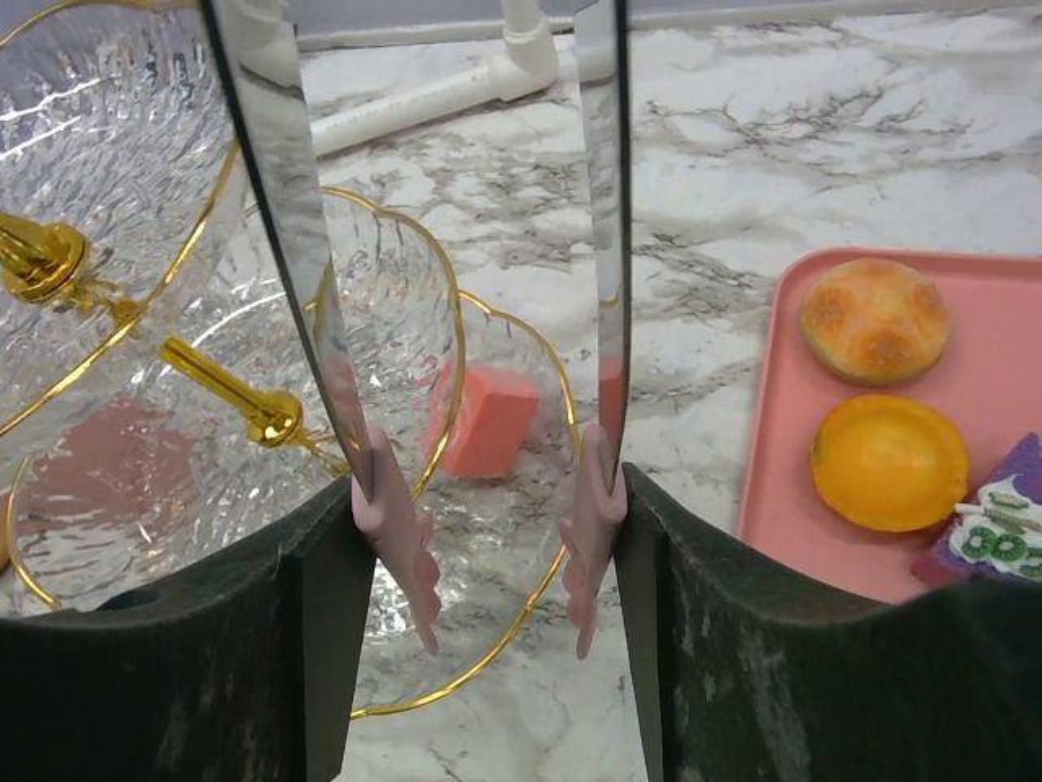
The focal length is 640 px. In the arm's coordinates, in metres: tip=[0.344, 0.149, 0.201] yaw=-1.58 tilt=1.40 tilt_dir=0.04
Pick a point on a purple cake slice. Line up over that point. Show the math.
Purple cake slice: pixel (993, 546)
Going straight down, the gripper lands at: (617, 621)
Offset right in the picture ~ 0.152 m
Offset up in the picture ~ 0.012 m
Picture right, in the arm's axes = (cos(yaw), sin(yaw)) = (cos(-1.58), sin(-1.58)) = (-0.009, -1.000)
Picture up, in the arm's axes = (-sin(yaw), cos(yaw)) = (1.000, -0.009)
Move = offset right * picture right + offset up * picture up = 0.152 * (-0.009, -1.000) + 0.012 * (1.000, -0.009) = (0.011, -0.152) m
New position = tip + move = (0.344, 0.149) + (0.011, -0.152) = (0.355, -0.003) m
Distance to move = sqrt(0.011**2 + (-0.152)**2) = 0.152 m
Lined up to begin with (within 0.02 m)? 0.152 >= 0.02, so no
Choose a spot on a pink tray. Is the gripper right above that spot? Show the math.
Pink tray: pixel (985, 383)
Going straight down, the gripper lands at: (617, 621)
Offset right in the picture ~ 0.187 m
Offset up in the picture ~ 0.098 m
Picture right, in the arm's axes = (cos(yaw), sin(yaw)) = (cos(-1.58), sin(-1.58)) = (-0.009, -1.000)
Picture up, in the arm's axes = (-sin(yaw), cos(yaw)) = (1.000, -0.009)
Move = offset right * picture right + offset up * picture up = 0.187 * (-0.009, -1.000) + 0.098 * (1.000, -0.009) = (0.096, -0.188) m
New position = tip + move = (0.344, 0.149) + (0.096, -0.188) = (0.440, -0.039) m
Distance to move = sqrt(0.096**2 + (-0.188)**2) = 0.211 m
Lined up (within 0.02 m)? 0.211 >= 0.02, so no
